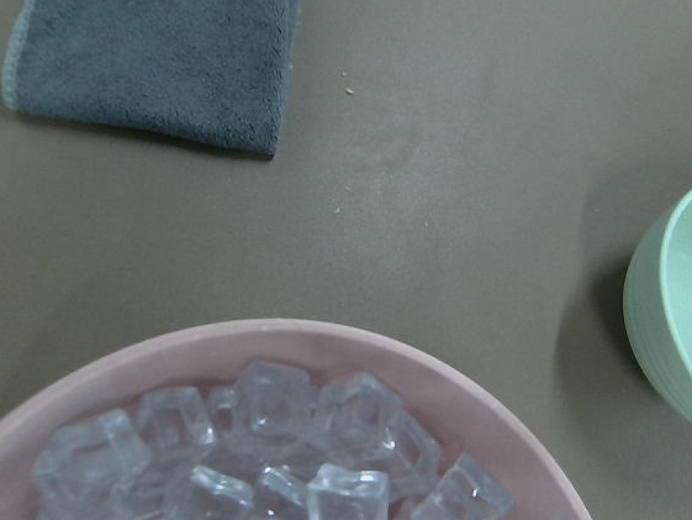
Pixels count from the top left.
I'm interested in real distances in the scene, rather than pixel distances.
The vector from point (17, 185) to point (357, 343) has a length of 17.9 cm.
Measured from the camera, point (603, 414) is 28.5 cm away.
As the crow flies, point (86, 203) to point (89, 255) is 2.4 cm.
